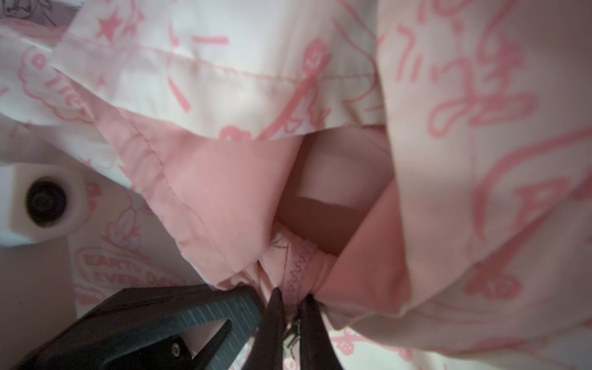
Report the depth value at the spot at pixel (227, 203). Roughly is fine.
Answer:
8 centimeters
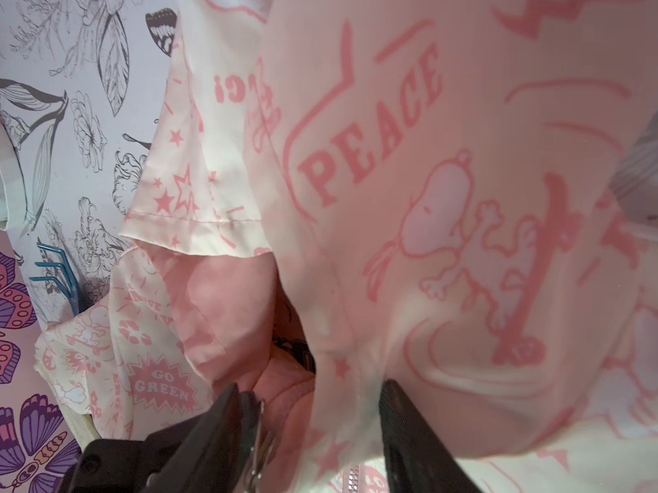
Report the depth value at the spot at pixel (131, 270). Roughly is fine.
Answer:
21 centimeters
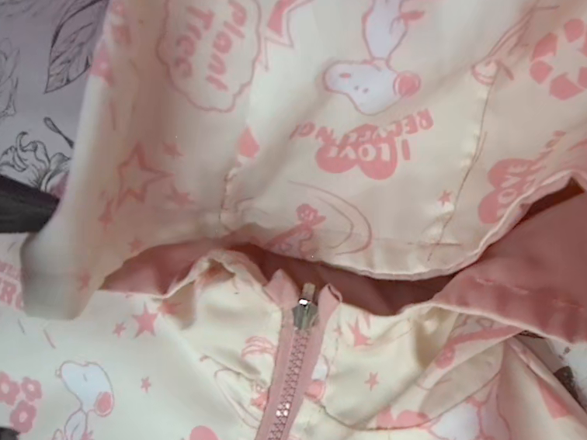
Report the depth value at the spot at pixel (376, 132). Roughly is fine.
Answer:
21 centimeters
